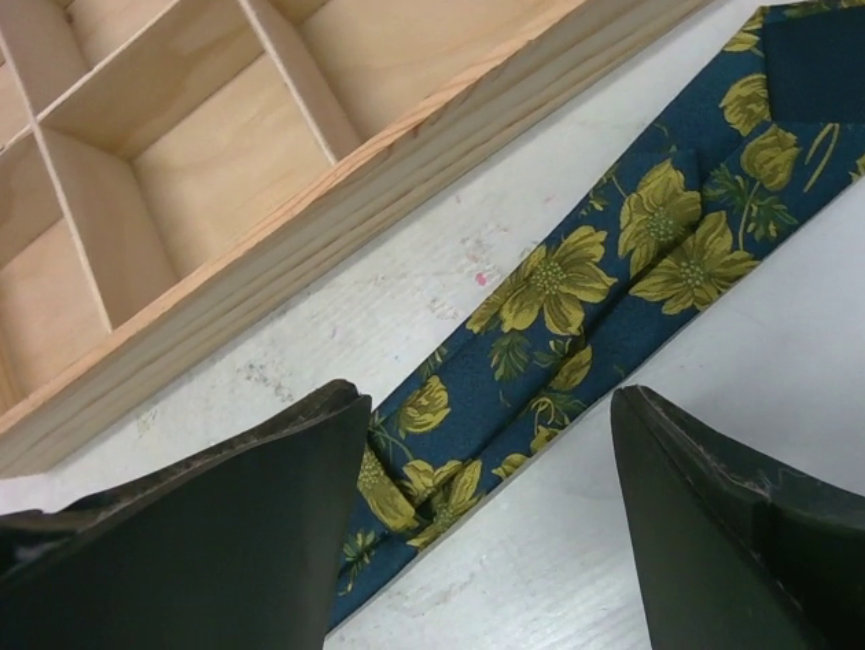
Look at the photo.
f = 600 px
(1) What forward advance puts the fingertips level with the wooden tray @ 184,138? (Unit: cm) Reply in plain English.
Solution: Along where the gripper points, the separation between its tips and the wooden tray @ 184,138 is 17.1 cm.
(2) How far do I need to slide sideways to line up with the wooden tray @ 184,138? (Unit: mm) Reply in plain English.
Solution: Relative to the jaws, the side-to-side position of the wooden tray @ 184,138 is 149 mm to the left.
